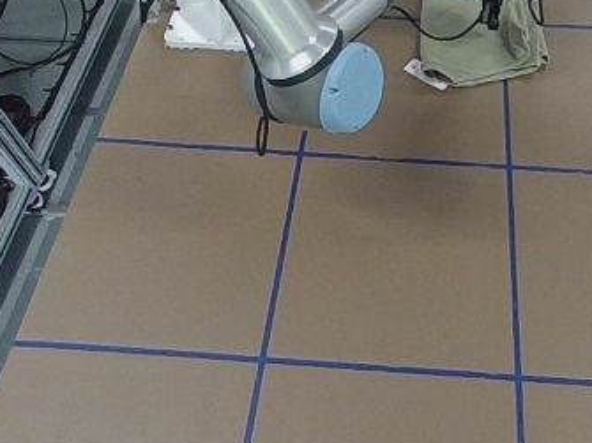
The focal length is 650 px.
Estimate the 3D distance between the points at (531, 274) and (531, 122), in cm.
34.1
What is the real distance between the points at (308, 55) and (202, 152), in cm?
54.1
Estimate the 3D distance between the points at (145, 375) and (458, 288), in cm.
51.3
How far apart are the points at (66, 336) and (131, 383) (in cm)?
14.1
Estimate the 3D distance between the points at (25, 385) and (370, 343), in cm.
53.0
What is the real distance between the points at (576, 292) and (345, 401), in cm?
42.1
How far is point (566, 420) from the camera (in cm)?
97.0
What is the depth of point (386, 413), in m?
0.97
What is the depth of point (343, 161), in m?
1.24
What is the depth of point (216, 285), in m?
1.09
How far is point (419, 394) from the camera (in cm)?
99.4
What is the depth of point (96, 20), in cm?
250.1
